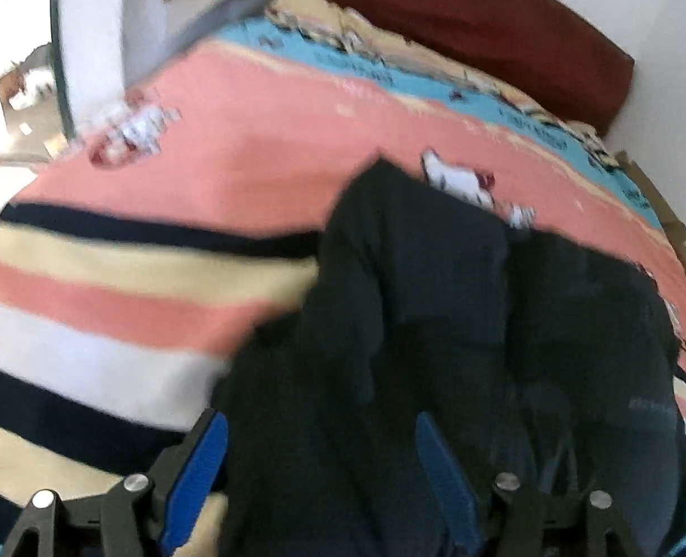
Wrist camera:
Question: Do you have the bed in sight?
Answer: Yes.

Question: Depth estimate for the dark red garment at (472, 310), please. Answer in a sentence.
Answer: I can't find the dark red garment in this picture.

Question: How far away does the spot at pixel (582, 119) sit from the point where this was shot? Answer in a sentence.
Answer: The picture puts the spot at pixel (582, 119) at a depth of 1144mm.

